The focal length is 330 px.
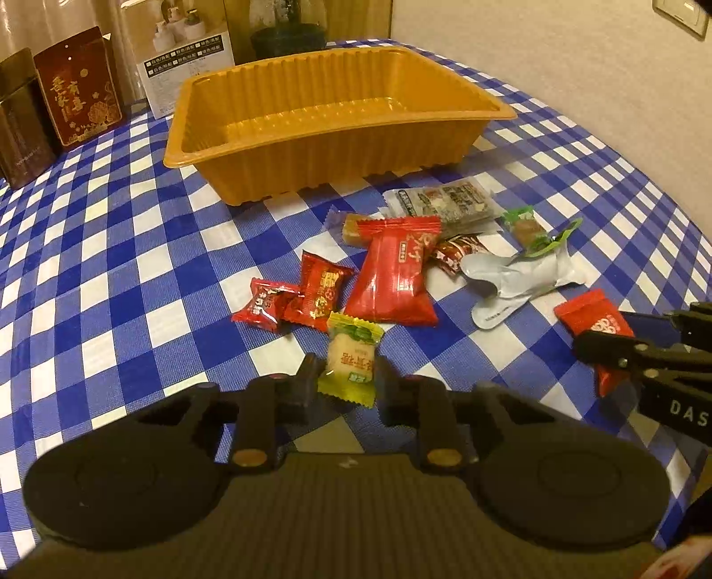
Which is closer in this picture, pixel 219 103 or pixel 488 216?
pixel 488 216

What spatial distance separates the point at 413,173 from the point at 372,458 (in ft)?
0.834

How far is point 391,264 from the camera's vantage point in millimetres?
178

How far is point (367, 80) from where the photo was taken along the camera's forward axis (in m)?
0.352

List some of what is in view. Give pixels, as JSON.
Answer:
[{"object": "dark tin", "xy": [20, 120]}]

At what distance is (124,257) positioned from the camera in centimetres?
21.6

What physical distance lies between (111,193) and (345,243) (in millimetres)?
251

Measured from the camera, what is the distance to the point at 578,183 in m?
0.282

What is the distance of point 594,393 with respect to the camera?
152 millimetres

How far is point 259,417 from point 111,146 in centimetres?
43.9

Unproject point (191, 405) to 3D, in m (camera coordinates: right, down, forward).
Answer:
(-0.042, 0.033, 0.078)

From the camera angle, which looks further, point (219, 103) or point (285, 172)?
point (219, 103)

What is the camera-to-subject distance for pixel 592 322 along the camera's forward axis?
0.519ft

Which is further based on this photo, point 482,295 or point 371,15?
point 371,15

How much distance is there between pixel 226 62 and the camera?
0.369m

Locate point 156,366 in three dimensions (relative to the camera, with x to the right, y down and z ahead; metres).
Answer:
(-0.111, 0.049, 0.166)

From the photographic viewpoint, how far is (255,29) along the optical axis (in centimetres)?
39.9

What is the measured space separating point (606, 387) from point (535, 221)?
0.133 meters
